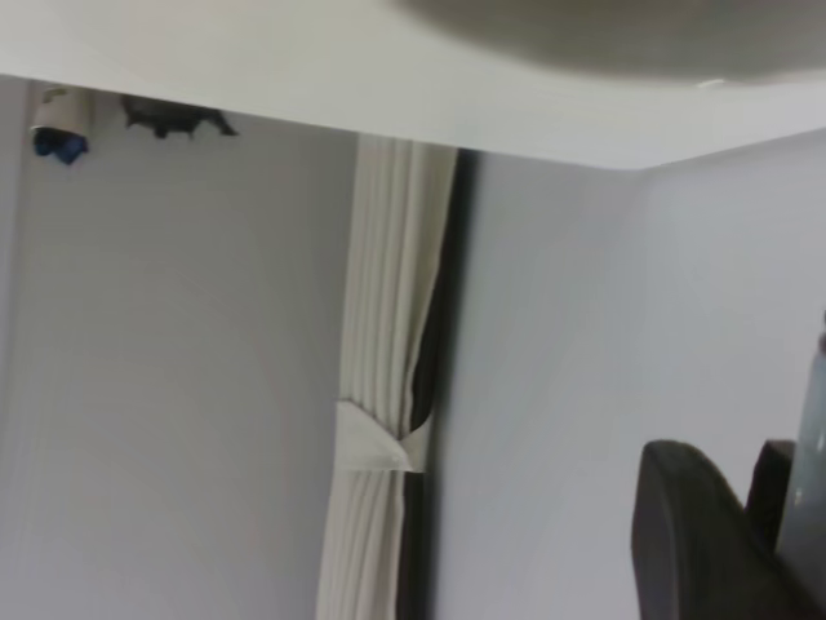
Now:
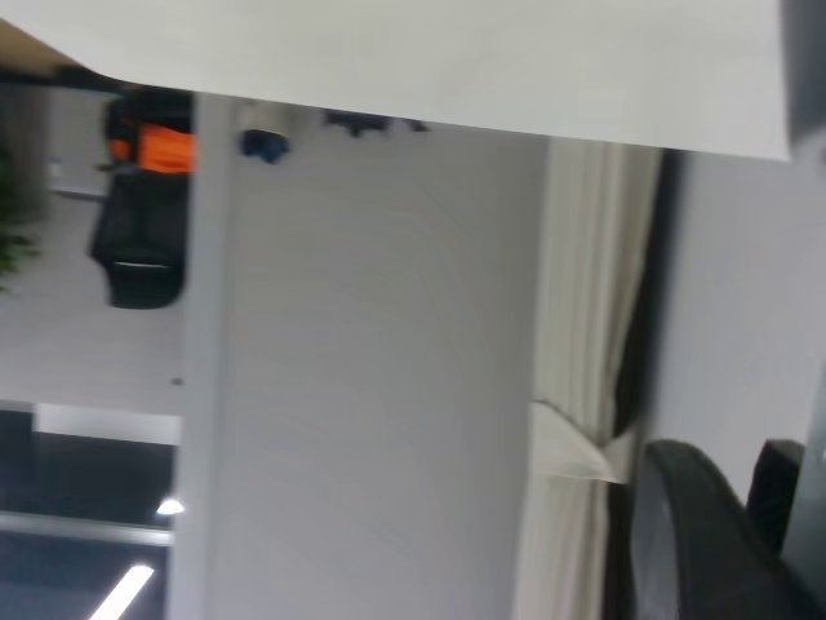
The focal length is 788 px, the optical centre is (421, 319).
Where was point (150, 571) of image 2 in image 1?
out of view
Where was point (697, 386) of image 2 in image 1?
[481, 375]
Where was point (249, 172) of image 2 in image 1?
[43, 171]
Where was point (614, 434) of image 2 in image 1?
[413, 426]
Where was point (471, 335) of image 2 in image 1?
[279, 338]
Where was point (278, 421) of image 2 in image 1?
[72, 430]
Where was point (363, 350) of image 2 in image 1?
[167, 355]
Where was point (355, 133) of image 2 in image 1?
[160, 134]
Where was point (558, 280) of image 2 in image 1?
[361, 283]
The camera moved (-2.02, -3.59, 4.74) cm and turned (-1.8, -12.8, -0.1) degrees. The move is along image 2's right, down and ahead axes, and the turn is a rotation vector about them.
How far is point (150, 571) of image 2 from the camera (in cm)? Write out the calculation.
In image 1: out of view, so can't triangulate
Estimated depth ≈ 323.9 cm
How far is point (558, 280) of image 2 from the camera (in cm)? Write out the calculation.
In image 1: (361, 283)
Lens distortion: small
With the camera's turn undone = (361, 283) rotated by (1.8, 12.8, 0.1) degrees = (538, 258)
Parallax in y = 258 - 280 = -22 px
Pixels from centre = 258 - 319 = -61 px
Depth = (focal length * move down - pixels from centre * move ahead) / parallax = (788 * (-3.59) - (-61) * 4.74) / (-22) = (-2828.92 - (-289.14)) / (-22) = -2539.78 / (-22) = 115.4 cm
